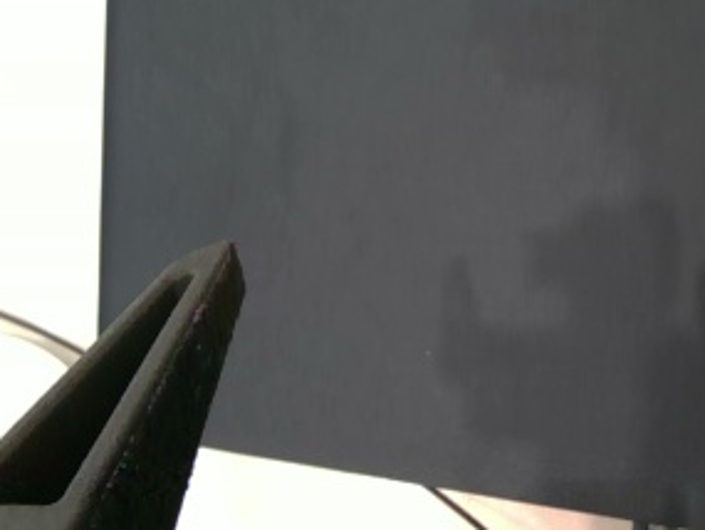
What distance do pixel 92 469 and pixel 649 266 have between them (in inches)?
10.94

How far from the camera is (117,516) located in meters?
0.084

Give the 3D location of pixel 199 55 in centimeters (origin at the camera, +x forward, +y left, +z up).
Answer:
(37.2, 6.5, 9.2)

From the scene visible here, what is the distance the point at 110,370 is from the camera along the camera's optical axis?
98 mm

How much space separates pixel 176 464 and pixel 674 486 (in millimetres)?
280

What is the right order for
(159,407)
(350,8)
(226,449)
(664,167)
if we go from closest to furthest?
(159,407), (664,167), (350,8), (226,449)

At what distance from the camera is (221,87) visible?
37.0 centimetres

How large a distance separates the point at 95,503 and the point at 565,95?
0.927 feet

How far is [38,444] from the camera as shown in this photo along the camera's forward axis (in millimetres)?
88

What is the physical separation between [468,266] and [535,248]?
30 millimetres

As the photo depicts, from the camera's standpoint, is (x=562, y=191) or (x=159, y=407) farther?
(x=562, y=191)

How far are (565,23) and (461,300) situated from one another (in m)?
0.122

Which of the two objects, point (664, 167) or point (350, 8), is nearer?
point (664, 167)

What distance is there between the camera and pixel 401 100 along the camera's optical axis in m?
0.345

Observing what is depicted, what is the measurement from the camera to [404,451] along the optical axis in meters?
0.359

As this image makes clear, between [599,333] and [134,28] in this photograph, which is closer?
[599,333]

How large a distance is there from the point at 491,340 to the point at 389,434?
0.210ft

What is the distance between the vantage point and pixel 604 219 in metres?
0.322

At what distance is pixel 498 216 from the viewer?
1.102 feet

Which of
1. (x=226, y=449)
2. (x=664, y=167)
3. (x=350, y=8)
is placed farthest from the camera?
(x=226, y=449)

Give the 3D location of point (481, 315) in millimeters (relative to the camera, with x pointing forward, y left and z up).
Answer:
(342, -56, -22)

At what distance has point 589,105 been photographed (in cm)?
31.9

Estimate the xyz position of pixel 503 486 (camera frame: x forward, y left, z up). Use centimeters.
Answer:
(34.6, -6.7, -9.8)
